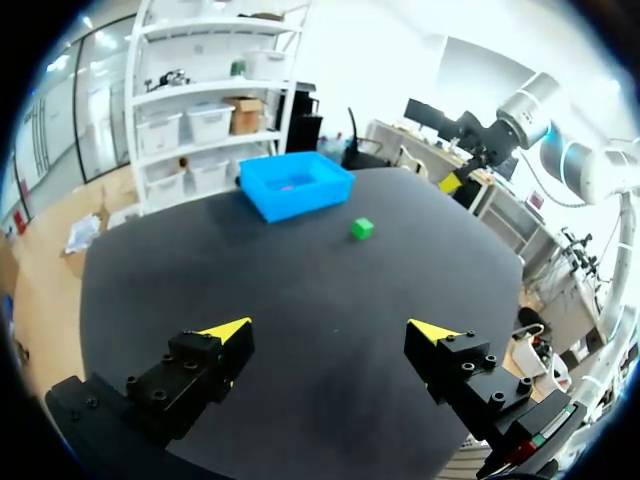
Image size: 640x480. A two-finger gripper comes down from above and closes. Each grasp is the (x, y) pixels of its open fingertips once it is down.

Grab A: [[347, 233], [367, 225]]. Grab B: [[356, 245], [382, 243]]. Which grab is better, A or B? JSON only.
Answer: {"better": "A", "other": "misses"}

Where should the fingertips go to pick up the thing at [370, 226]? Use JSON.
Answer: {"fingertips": [[347, 227], [374, 235]]}

